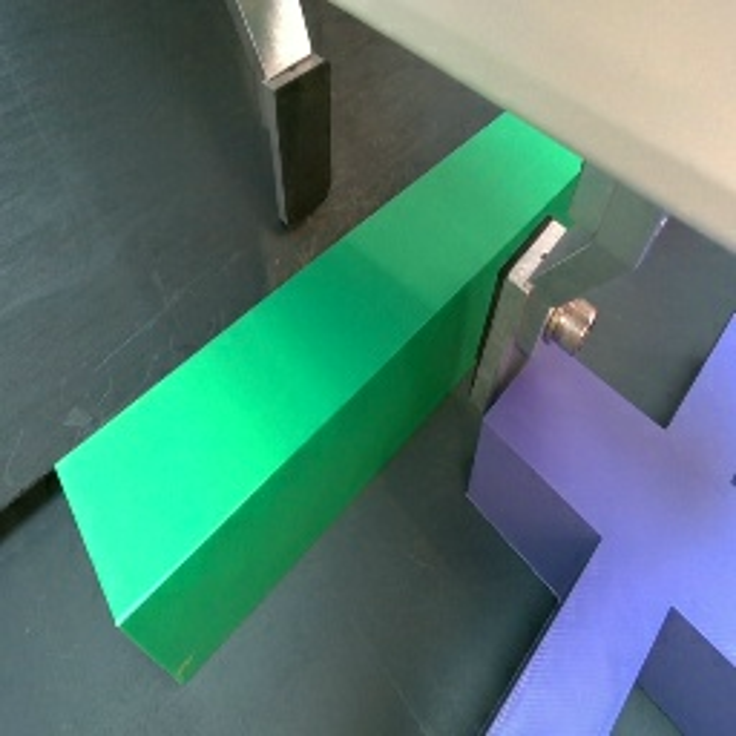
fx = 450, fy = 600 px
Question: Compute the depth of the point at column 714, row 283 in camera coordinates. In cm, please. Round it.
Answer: 18 cm

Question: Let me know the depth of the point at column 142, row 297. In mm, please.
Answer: 145 mm

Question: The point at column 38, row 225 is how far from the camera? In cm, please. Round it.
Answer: 13 cm

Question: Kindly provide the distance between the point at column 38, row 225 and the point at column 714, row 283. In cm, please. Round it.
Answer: 24 cm

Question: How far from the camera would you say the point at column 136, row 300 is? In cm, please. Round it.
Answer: 14 cm

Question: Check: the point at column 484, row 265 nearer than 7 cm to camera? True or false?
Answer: false

